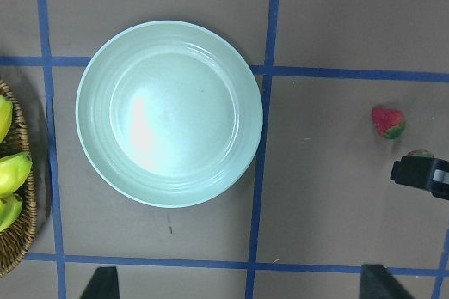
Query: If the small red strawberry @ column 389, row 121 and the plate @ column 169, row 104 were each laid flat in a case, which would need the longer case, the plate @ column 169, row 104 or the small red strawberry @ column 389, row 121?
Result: The plate
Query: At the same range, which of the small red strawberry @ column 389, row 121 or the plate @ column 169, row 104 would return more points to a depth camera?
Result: The plate
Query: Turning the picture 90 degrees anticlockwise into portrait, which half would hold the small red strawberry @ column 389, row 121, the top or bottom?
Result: Top
